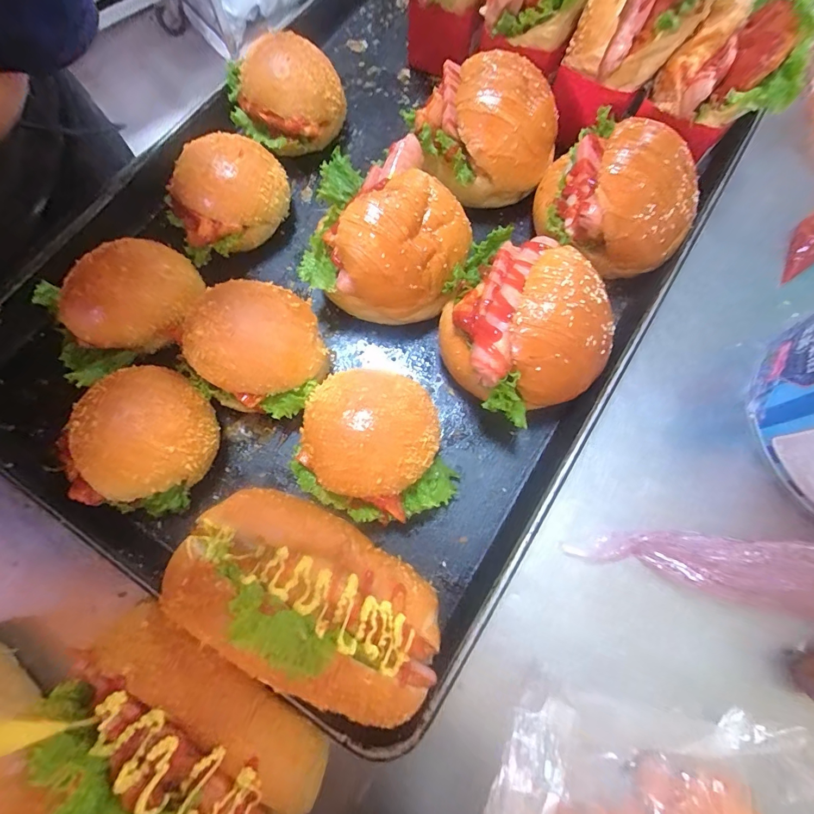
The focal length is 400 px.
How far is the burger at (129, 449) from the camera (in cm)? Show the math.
Edge pixels: (58, 442), (220, 442)
Real size ≈ 10.5 cm
Apparent size = 220 − 58 = 162 px
Distance from the camera = focal length × real size / apparent size = 400 × 10.5 / 162 = 25.9 cm
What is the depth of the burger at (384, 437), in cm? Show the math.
Edge pixels: (292, 473), (456, 474)
Real size ≈ 10.7 cm
Apparent size = √((456 − 292)² + (474 − 473)²) = 164 px
Distance from the camera = focal length × real size / apparent size = 400 × 10.7 / 164 = 26.1 cm
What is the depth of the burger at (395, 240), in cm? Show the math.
Edge pixels: (406, 136), (406, 325)
Real size ≈ 13.9 cm
Apparent size = 325 − 136 = 189 px
Distance from the camera = focal length × real size / apparent size = 400 × 13.9 / 189 = 29.4 cm
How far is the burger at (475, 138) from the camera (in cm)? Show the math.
Edge pixels: (484, 51), (484, 209)
Real size ≈ 12.6 cm
Apparent size = 209 − 51 = 158 px
Distance from the camera = focal length × real size / apparent size = 400 × 12.6 / 158 = 31.9 cm
